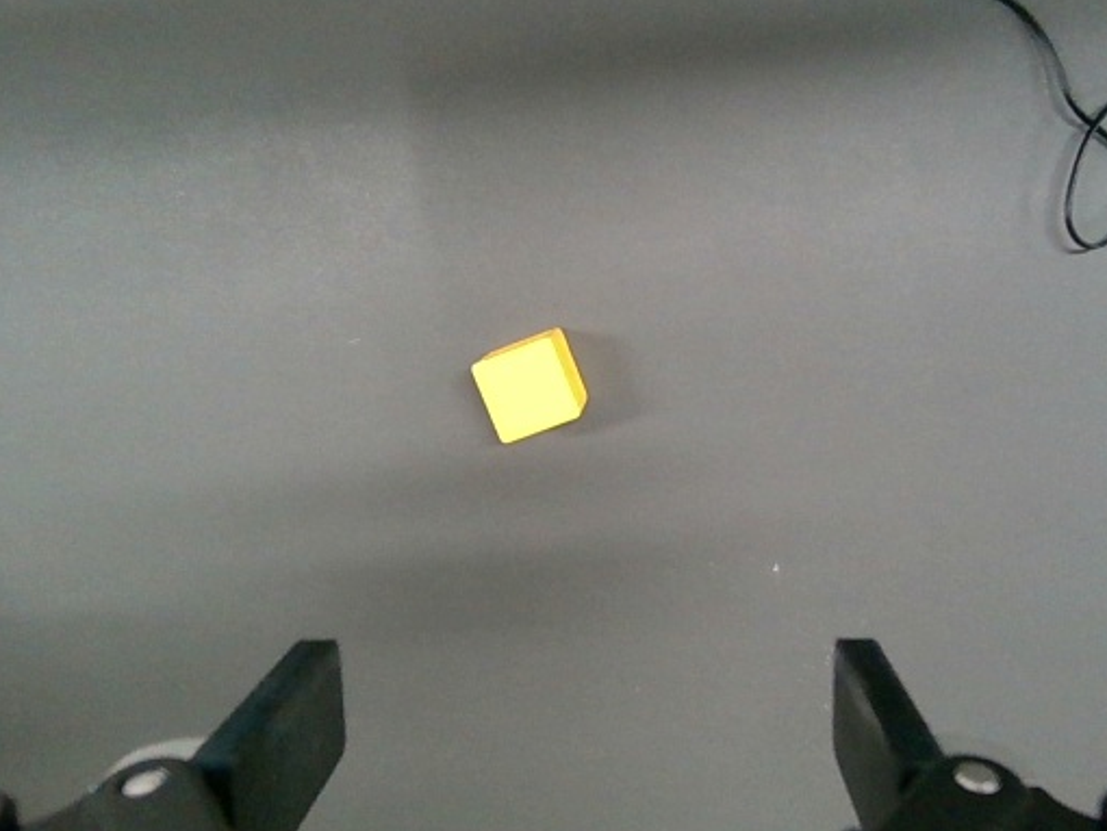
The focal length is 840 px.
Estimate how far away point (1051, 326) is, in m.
0.52
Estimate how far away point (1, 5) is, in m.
0.52
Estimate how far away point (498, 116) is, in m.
0.51
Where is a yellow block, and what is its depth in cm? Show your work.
Pixel: (530, 389)
Edges: (484, 404), (575, 369)
Size in pixels = √((575 - 484)² + (404 - 369)²) = 97 px
Actual size ≈ 5.7 cm
Depth = focal length · actual size / size in pixels = 840 · 5.7 / 97 = 49.4 cm
